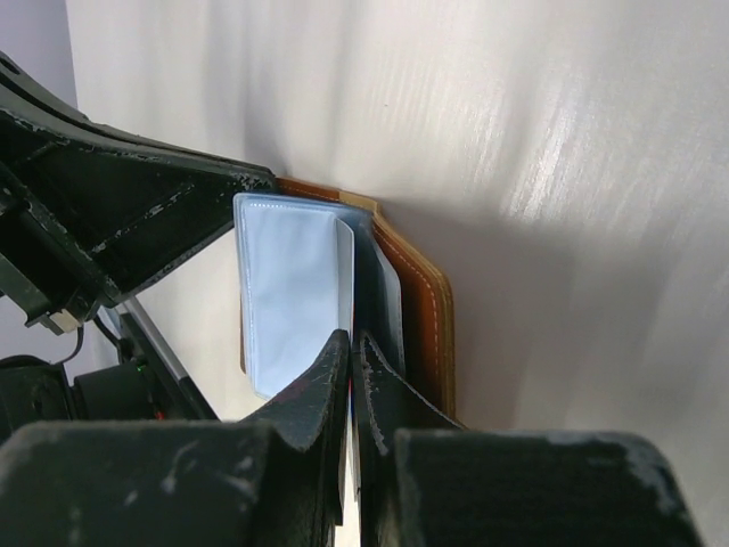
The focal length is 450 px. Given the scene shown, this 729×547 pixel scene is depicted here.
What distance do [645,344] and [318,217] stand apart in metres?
0.114

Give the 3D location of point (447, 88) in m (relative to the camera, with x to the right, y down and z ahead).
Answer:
(0.024, -0.055, 0.130)

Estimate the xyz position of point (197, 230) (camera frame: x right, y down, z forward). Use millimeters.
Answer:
(-72, -20, 193)

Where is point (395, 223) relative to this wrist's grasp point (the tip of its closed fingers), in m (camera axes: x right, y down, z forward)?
(0.015, -0.039, 0.007)

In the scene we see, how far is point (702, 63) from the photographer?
0.085 m

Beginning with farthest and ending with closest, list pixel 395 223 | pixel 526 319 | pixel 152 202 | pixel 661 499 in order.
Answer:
pixel 152 202, pixel 395 223, pixel 526 319, pixel 661 499

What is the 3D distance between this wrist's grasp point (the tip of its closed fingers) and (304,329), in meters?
0.046

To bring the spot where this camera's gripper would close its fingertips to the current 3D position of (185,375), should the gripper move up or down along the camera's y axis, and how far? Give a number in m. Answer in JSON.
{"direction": "down", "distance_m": 0.064}

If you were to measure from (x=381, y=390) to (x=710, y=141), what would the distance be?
8.2 cm

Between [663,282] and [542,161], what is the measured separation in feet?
0.131

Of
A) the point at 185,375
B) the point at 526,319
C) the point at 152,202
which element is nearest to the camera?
the point at 526,319

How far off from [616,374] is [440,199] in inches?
2.70

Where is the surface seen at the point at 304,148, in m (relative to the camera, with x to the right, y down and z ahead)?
(-0.025, -0.055, 0.189)

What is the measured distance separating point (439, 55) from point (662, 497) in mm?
128

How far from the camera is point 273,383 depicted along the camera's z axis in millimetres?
204

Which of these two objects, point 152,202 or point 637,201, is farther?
point 152,202

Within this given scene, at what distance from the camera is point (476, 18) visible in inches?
4.69

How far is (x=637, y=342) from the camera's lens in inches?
4.04

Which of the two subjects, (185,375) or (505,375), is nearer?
(505,375)

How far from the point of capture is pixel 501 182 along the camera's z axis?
0.401ft

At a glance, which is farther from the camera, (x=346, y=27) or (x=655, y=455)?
(x=346, y=27)

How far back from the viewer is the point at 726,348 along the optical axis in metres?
0.090

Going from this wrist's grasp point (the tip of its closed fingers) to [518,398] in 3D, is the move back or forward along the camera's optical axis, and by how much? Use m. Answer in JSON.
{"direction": "back", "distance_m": 0.019}

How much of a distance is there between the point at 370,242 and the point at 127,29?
0.317 metres

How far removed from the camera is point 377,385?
0.312 feet

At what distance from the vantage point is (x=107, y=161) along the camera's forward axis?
0.171m

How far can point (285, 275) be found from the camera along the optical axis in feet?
0.606
